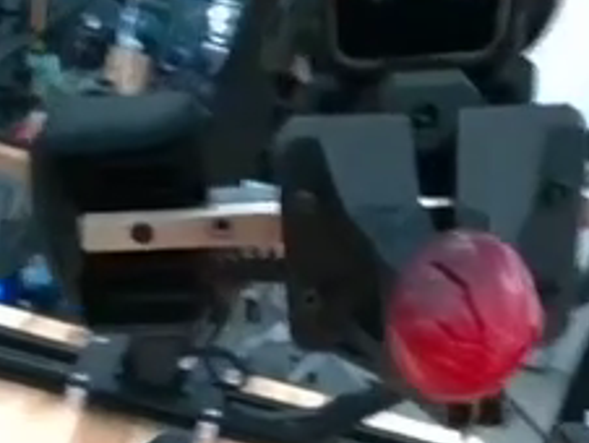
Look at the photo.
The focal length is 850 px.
1. Any idea how wide the fruit at <465, 319> is, in centimeters?
Roughly 2.4 centimeters
